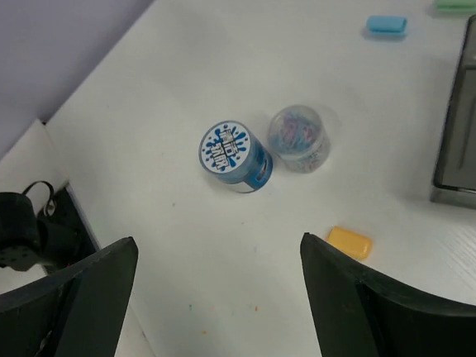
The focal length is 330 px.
[request] What's the along-axis gap between the gripper tips and the dark grey box at [464, 168]? Use mm. Roughly is fine.
[reply] 107
[request] Compute the distance from the fingertips to the blue cap at [381, 25]. Use mm. Roughly is fine.
[reply] 353
[request] Right or left: which way to slide the gripper toward the dark grey box at [464, 168]?
[reply] right
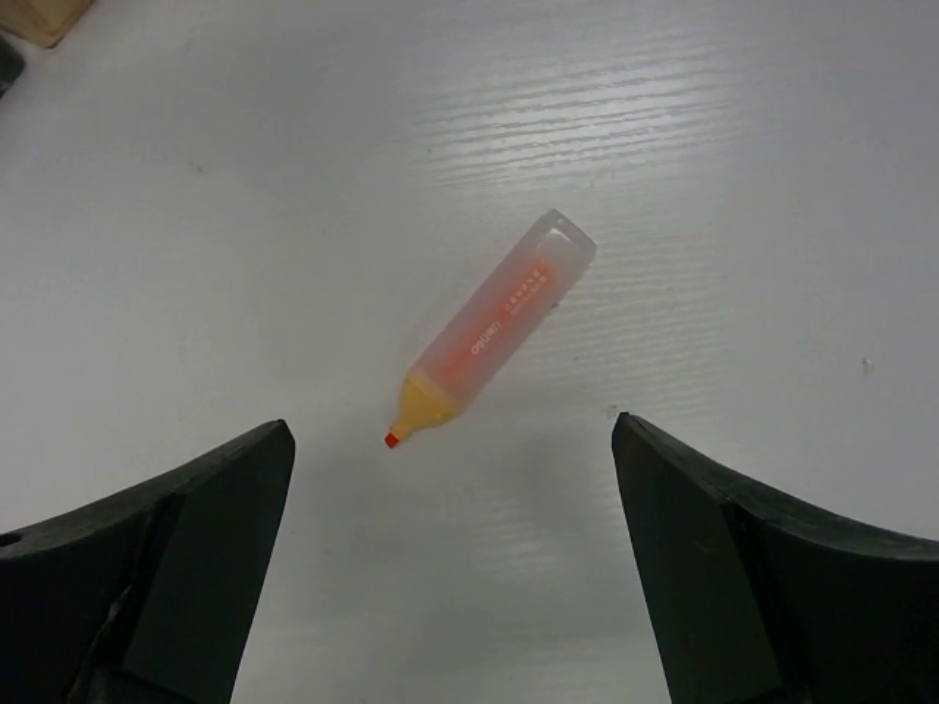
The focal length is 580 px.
[request] What's the along-axis gap between the gripper tips and the highlighter at [552, 255]? Use mm. Roughly is fine.
[reply] 78
[request] Right or left: which way to slide the gripper toward the highlighter at [552, 255]?
[reply] right
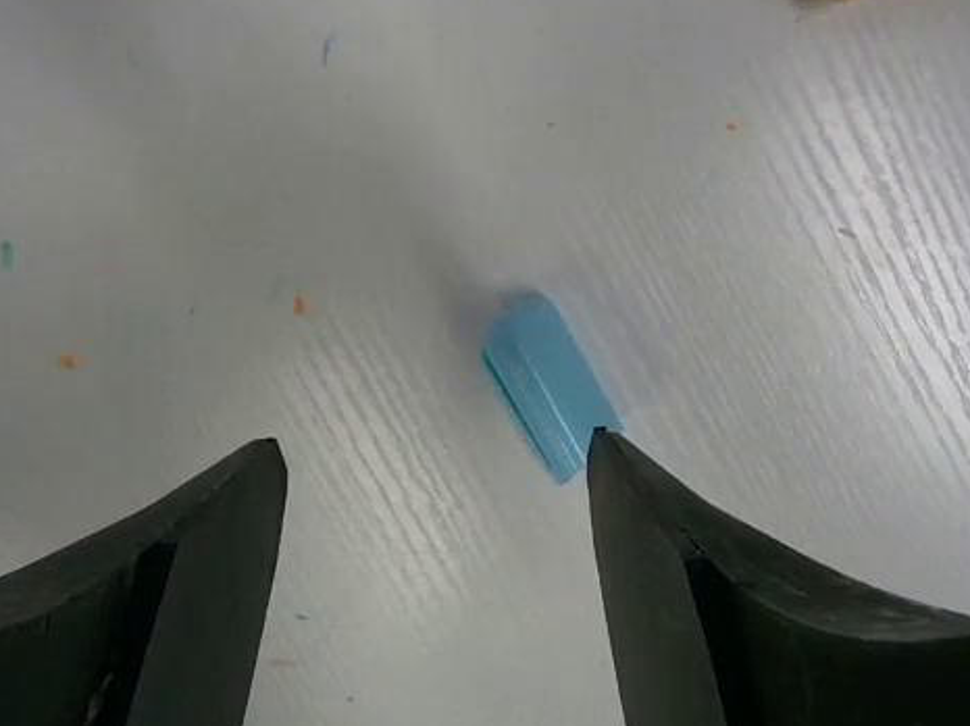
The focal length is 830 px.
[request] What's the along-axis gap between the gripper tips and the light blue highlighter at [546, 379]? Use mm. Roughly is fine.
[reply] 39
[request] Right or left: which way to slide the gripper toward the light blue highlighter at [546, 379]?
[reply] right
